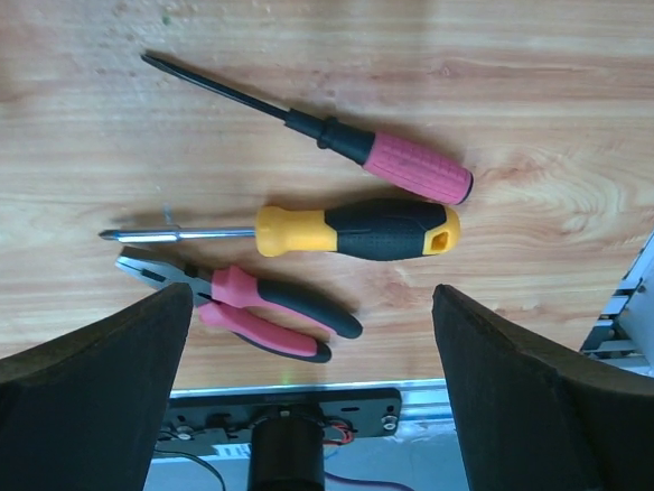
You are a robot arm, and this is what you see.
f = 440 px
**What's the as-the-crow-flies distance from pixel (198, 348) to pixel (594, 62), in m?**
~0.299 m.

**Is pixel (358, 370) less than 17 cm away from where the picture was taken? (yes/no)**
No.

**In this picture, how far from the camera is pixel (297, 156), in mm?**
~221 mm.

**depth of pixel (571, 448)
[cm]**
~6.5 cm.

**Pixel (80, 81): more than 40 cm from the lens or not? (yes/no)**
No.

